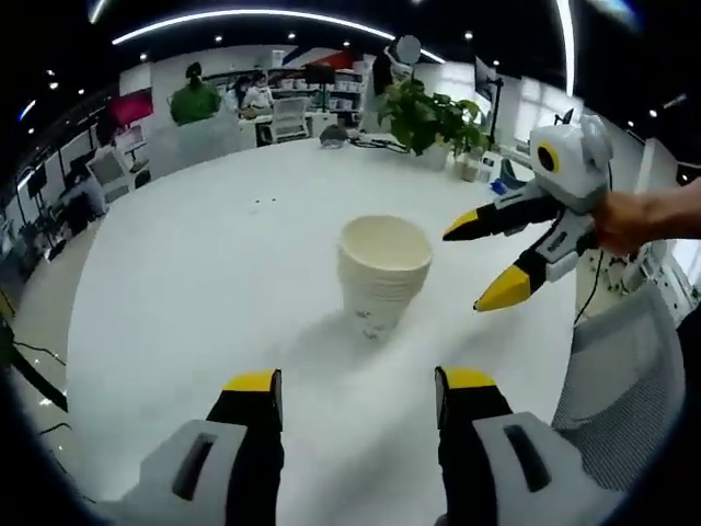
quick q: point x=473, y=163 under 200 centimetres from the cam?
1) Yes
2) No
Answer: 1
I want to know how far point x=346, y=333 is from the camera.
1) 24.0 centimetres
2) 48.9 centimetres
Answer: 1
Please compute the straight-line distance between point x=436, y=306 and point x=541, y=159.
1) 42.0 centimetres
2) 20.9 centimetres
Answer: 2
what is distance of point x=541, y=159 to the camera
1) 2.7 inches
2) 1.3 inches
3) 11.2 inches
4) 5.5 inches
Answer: 4
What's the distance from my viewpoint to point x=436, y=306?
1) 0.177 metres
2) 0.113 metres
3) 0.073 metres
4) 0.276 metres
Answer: 4
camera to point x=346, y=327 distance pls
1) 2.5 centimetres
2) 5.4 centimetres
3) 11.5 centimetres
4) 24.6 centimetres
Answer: 4
